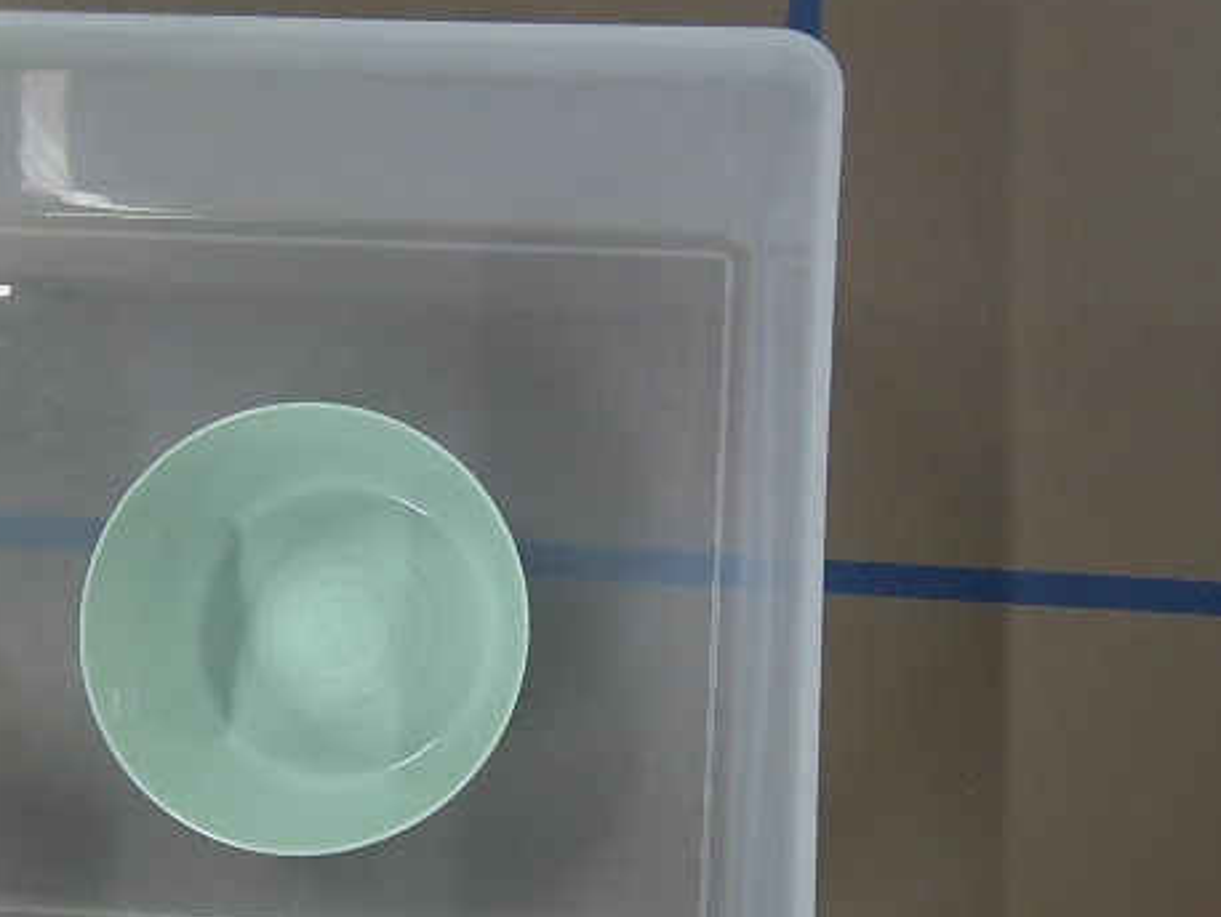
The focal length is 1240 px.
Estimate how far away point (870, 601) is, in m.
0.367
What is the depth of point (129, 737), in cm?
33.6
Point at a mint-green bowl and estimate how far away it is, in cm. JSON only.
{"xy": [305, 609], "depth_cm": 37.3}
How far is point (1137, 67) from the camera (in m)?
0.377
